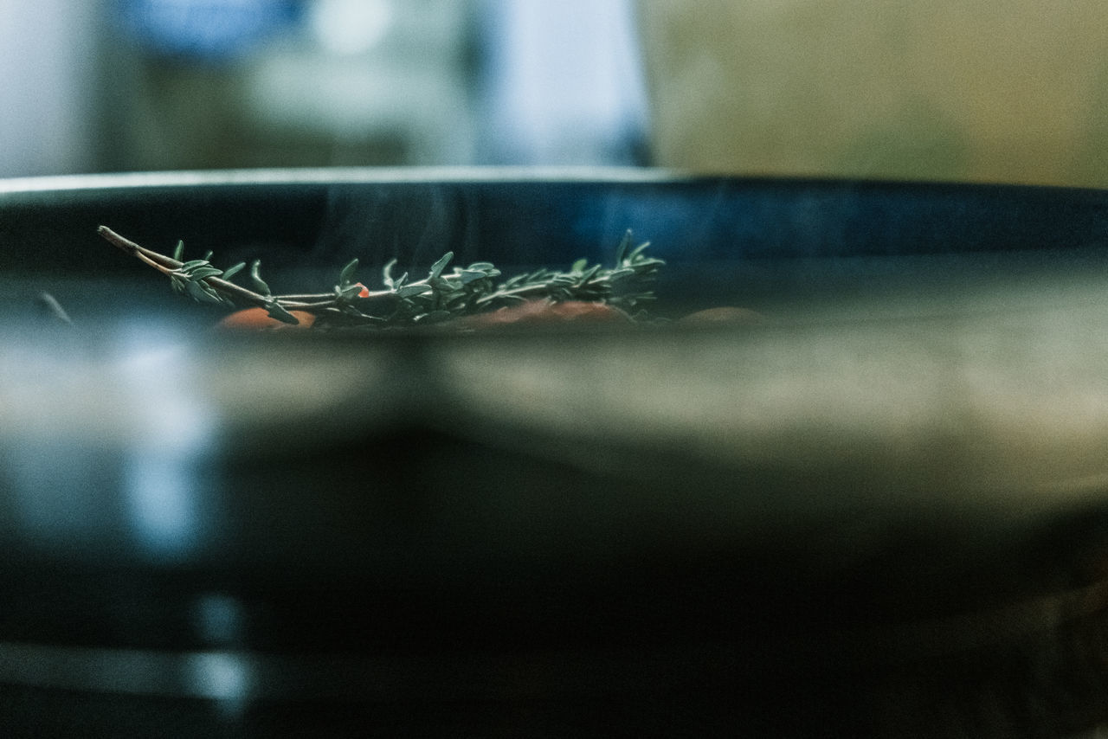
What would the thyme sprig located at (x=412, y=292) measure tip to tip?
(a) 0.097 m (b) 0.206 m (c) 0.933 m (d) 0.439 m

(a) 0.097 m

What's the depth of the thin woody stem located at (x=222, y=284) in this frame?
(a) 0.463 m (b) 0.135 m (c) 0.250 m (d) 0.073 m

(c) 0.250 m

